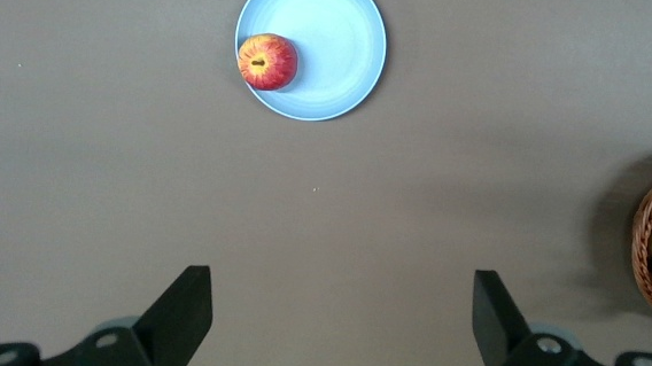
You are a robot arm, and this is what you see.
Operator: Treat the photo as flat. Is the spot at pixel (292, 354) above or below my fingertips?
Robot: below
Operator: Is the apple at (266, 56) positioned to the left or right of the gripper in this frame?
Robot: left
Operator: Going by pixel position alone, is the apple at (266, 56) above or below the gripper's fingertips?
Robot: above
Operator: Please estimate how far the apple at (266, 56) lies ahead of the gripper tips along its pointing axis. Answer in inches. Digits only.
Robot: 15.7
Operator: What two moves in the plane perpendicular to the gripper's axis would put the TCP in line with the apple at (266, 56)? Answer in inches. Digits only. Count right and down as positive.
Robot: [-4.7, -4.5]
